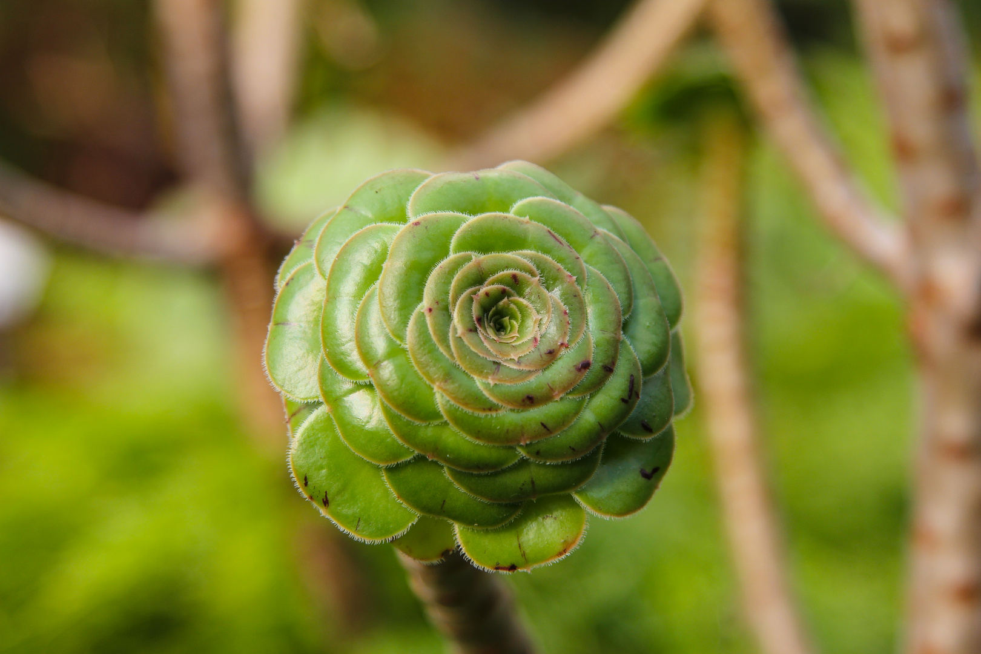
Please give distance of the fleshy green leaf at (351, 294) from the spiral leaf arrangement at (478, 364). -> Going straight from the fleshy green leaf at (351, 294) to the spiral leaf arrangement at (478, 364) covers 4cm.
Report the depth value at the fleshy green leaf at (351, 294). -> The fleshy green leaf at (351, 294) sits 24cm from the camera.
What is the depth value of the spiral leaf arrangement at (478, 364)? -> The distance from the camera to the spiral leaf arrangement at (478, 364) is 23cm.
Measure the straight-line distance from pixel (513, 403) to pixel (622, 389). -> The real-world distance between pixel (513, 403) and pixel (622, 389) is approximately 3cm.
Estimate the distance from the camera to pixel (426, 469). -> The depth of pixel (426, 469) is 24cm.
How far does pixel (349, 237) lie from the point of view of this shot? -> The z-distance from the camera to pixel (349, 237) is 25cm.
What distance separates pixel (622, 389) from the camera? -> Measured from the camera, pixel (622, 389) is 24cm away.
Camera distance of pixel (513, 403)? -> As far as I can tell, pixel (513, 403) is 23cm from the camera.
